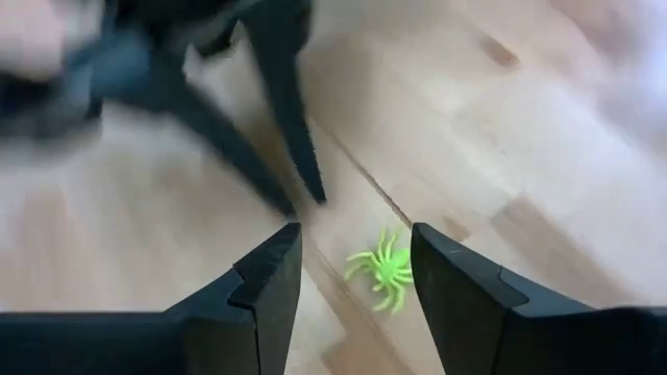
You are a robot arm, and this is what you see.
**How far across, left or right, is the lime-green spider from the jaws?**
Right 1 cm.

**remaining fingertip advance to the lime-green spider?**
2 cm.

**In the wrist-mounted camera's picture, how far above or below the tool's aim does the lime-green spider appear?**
Down 2 cm.

